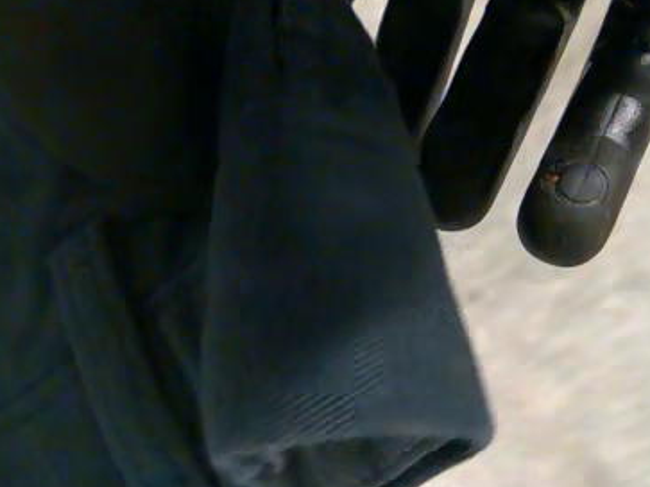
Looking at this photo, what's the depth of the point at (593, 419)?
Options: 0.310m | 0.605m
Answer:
0.605m
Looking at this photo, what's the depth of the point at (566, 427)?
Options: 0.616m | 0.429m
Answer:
0.616m
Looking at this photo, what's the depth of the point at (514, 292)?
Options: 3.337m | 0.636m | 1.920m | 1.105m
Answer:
0.636m
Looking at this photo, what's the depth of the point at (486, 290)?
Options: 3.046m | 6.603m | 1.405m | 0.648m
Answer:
0.648m
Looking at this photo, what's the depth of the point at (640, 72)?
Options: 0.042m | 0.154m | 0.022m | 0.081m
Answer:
0.154m
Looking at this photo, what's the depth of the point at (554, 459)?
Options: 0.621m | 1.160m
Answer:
0.621m
